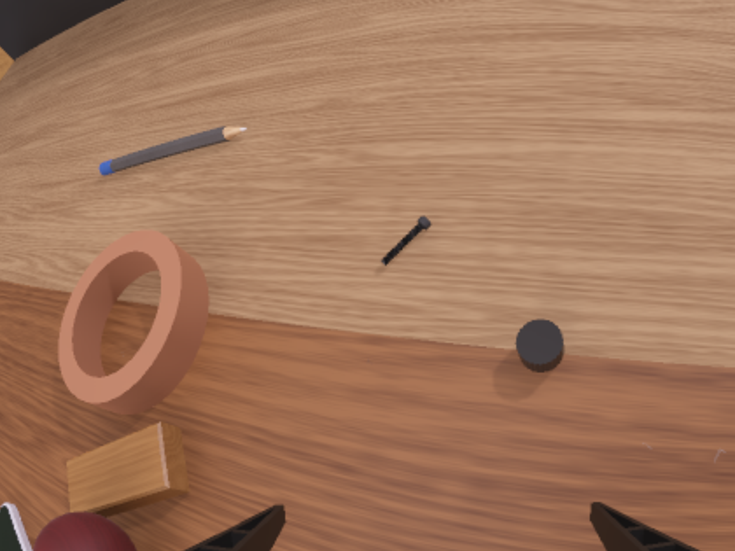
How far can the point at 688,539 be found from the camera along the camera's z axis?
0.454ft

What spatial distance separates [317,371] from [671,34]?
272 millimetres

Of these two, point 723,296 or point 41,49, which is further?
point 41,49

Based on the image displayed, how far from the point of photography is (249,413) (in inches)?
9.06

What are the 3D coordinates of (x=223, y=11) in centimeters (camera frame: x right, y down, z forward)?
(-14.7, -25.7, 44.5)

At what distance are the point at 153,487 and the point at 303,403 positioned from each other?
8.4cm

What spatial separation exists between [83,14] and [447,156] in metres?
0.722

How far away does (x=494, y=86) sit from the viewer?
0.266m

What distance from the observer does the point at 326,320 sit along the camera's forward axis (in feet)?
0.778

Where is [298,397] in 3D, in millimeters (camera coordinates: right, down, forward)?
(-32, 55, 224)

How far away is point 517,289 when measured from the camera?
209mm

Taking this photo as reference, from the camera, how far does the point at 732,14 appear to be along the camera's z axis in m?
0.231

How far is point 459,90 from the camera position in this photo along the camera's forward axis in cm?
27.5

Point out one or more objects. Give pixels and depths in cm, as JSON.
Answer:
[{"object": "pencil", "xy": [170, 149], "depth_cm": 34.2}, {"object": "bolt", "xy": [406, 238], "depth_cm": 23.5}, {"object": "cap", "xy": [539, 345], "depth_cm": 18.2}, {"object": "block", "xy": [128, 473], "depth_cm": 22.0}]

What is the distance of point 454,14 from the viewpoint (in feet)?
1.020

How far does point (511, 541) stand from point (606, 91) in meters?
0.222
